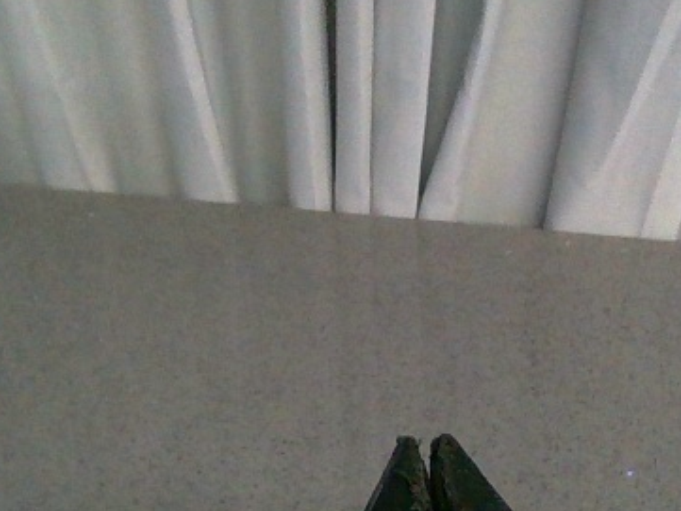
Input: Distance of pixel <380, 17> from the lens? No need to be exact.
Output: 52 cm
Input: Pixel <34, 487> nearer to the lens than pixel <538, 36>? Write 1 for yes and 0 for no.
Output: 1
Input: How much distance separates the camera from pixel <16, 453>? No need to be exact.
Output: 42 cm
